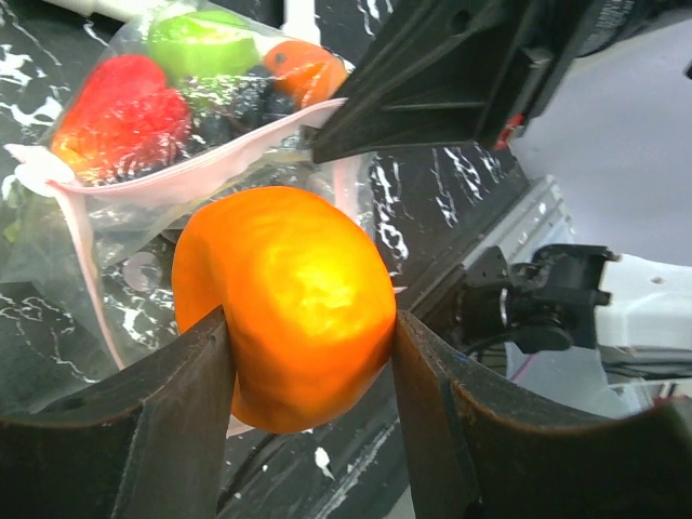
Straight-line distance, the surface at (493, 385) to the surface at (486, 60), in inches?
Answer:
6.2 inches
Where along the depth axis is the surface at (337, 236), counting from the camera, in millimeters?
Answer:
127 millimeters
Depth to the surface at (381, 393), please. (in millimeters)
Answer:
424 millimeters
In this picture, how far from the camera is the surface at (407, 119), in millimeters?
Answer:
216 millimeters
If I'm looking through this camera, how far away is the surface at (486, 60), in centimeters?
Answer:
19.9 centimeters
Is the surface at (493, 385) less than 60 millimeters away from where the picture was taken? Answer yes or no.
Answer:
No
